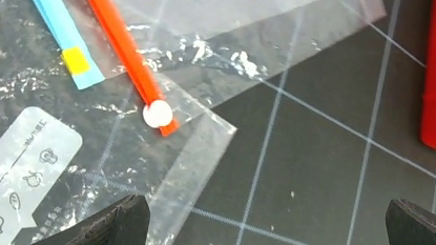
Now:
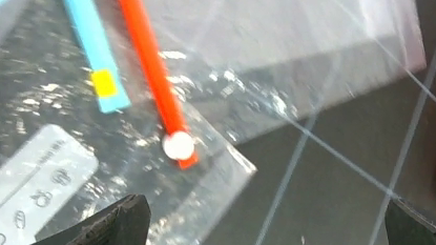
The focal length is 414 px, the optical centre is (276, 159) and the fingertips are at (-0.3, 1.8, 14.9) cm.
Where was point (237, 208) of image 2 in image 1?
[224, 169]
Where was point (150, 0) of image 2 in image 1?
out of view
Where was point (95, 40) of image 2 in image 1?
[60, 19]
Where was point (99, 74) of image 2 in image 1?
[69, 51]
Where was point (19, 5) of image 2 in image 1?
out of view
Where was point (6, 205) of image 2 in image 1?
[0, 188]
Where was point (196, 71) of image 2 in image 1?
[163, 41]
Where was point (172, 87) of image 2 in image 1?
[143, 59]
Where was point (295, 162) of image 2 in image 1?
[273, 119]
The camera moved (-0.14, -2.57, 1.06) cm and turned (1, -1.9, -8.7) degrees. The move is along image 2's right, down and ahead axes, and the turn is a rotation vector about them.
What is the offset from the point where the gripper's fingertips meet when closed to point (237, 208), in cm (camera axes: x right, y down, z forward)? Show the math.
Same point in image 1: (224, 169)
Lens distortion: small
Corrected for the turn = (224, 169) rotated by (-1, 1.9, 8.7) degrees = (236, 169)
Shift in y = 169 − 208 = -39 px
Pixels from centre = 169 − 159 = 10 px
Depth = (focal length × move down − pixels from centre × move ahead) ÷ shift = (414 × (-2.57) − 10 × 1.06) ÷ (-39) = (-1063.98 − 10.6) ÷ (-39) = -1074.58 ÷ (-39) = 27.6 cm
Right of the camera = (x − centre x) × depth ÷ focal length = (237 − 276) × 27.6 ÷ 414 = -2.6 cm
Down from the camera = (y − centre y) × depth ÷ focal length = (208 − 159) × 27.6 ÷ 414 = 3.3 cm
Offset = (right, down, depth) − fingertips = (-2.6, 3.3, 27.6) − (-0.3, 1.8, 14.9) = (-2.3, 1.5, 12.7) cm
Would closing now pinch that exact spot? no
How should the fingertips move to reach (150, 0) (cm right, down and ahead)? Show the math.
Same point in image 1: out of view, so can't triangulate
Depth by eye ≈ 24.5 cm
Right of the camera = (x − centre x) × depth ÷ focal length = (150 − 276) × 24.5 ÷ 414 = -7.5 cm
Down from the camera = (y − centre y) × depth ÷ focal length = (0 − 159) × 24.5 ÷ 414 = -9.4 cm
Offset = (right, down, depth) − fingertips = (-7.5, -9.4, 24.5) − (-0.3, 1.8, 14.9) = (-7.2, -11.2, 9.6) cm
Would closing now pinch that exact spot? no
